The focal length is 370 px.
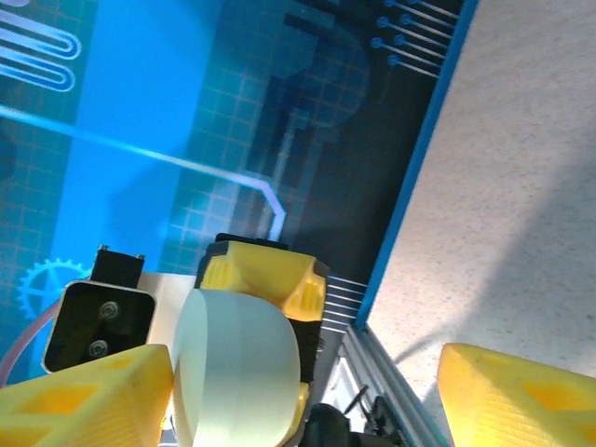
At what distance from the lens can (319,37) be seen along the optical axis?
65.2 centimetres

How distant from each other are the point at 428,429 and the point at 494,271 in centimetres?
20.4

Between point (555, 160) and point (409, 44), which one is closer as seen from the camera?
point (555, 160)

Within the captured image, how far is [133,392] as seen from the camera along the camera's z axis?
0.073 metres

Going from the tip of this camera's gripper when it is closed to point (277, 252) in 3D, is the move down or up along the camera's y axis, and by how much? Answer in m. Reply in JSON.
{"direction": "up", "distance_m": 0.025}

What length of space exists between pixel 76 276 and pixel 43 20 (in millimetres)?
442

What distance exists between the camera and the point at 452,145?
1.829 feet

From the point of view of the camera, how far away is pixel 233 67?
64.4 centimetres

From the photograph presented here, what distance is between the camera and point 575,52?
0.372 m

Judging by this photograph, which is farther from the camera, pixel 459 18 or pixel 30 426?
pixel 459 18

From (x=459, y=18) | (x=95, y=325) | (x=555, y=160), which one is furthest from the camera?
(x=459, y=18)

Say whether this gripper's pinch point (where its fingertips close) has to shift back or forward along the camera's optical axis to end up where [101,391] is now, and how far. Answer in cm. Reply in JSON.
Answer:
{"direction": "back", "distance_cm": 2.6}

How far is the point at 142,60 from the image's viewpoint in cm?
62.3

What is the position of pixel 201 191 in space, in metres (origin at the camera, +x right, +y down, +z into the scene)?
(-0.182, -0.067, 0.680)

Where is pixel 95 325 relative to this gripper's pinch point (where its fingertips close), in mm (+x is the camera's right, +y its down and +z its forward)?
(-96, 11, 74)

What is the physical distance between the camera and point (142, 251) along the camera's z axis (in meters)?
0.687

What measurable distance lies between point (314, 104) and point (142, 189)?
35.1 centimetres

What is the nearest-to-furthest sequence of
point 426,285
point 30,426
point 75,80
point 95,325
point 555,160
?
1. point 30,426
2. point 95,325
3. point 555,160
4. point 426,285
5. point 75,80

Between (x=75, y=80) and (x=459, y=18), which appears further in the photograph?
(x=459, y=18)

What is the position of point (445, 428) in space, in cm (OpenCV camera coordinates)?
(16.4, 22.7, 40.6)

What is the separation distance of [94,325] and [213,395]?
11.8cm

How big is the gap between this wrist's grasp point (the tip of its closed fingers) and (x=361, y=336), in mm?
643

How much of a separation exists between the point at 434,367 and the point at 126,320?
15.75 inches

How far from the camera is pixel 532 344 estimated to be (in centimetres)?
32.8

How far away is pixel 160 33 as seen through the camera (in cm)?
61.9

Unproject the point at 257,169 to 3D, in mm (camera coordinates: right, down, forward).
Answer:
(-79, -107, 685)

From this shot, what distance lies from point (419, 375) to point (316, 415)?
148mm
